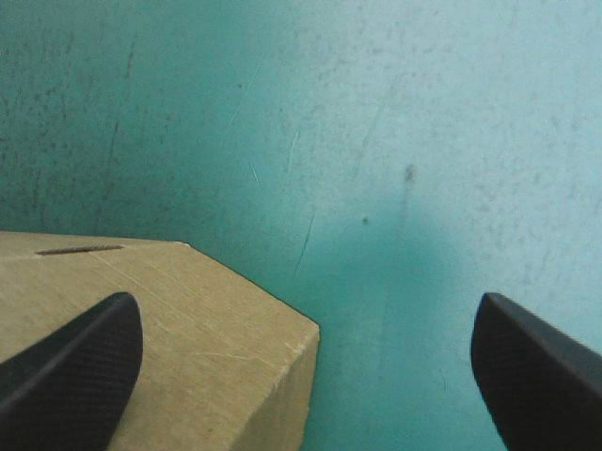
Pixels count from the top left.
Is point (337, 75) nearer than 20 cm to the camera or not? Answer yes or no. No
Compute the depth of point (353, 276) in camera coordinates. Approx. 27.9 cm
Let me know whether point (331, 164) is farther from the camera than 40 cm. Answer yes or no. No
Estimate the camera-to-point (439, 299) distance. Approx. 26.8 cm
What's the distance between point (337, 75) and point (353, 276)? Approx. 12.3 cm
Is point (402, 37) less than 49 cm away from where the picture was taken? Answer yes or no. Yes
